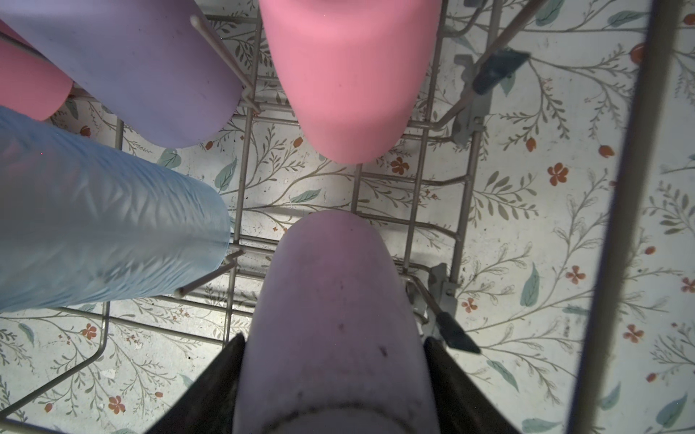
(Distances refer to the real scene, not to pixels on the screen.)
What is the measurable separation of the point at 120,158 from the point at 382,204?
0.574 feet

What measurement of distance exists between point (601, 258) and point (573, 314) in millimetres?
48

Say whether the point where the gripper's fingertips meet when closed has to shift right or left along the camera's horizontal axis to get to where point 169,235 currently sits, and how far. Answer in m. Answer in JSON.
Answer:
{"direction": "left", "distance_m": 0.088}

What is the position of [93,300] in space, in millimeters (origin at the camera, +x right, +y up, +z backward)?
(-115, -40, -116)

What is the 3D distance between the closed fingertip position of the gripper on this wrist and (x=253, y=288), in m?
0.154

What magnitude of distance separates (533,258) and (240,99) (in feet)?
0.883

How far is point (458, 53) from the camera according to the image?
203 mm

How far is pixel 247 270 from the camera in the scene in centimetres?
22.8

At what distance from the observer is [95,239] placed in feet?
0.319

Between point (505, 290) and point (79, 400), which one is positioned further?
point (79, 400)

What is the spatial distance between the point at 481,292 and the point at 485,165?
10.1 cm

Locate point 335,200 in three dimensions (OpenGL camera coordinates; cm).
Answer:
(0.0, 0.9, -21.8)

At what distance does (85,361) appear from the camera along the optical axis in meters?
0.241

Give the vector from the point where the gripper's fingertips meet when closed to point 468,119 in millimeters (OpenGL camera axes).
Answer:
(72, 96, -34)

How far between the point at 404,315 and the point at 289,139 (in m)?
0.179

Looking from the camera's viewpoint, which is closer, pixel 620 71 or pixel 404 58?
pixel 404 58

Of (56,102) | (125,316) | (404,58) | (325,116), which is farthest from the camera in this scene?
(125,316)

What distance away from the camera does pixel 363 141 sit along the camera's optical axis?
0.426 feet

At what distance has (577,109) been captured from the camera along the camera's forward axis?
197mm

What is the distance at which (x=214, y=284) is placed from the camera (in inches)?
9.08

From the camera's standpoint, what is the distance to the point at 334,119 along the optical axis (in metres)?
0.107

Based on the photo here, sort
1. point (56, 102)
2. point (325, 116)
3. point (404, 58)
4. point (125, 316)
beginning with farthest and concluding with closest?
point (125, 316)
point (56, 102)
point (325, 116)
point (404, 58)

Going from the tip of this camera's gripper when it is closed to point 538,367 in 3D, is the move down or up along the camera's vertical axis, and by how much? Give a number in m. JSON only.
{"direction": "down", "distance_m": 0.073}

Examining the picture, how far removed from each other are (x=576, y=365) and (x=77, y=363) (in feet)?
1.532

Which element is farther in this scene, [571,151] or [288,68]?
[571,151]

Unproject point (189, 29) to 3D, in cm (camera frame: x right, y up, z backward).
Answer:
(-7.7, 9.1, -12.9)

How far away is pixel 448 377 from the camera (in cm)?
7.6
